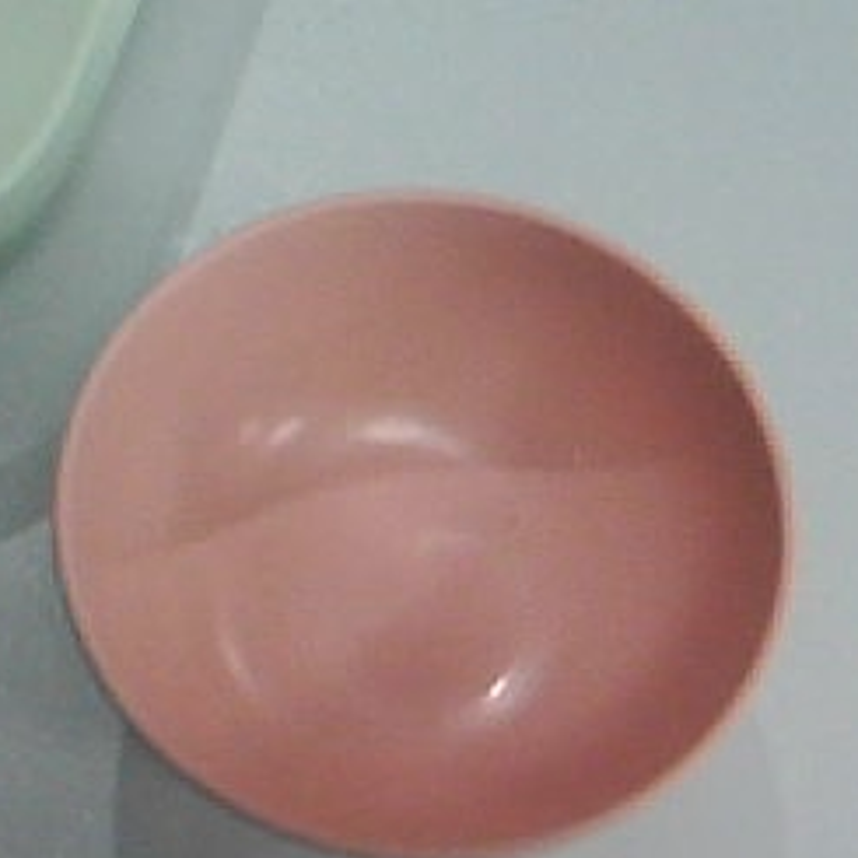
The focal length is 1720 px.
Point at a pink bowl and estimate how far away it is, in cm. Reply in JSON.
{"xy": [425, 506], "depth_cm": 36.3}
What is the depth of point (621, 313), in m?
0.34
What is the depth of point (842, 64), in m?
0.42
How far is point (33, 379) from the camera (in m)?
0.39
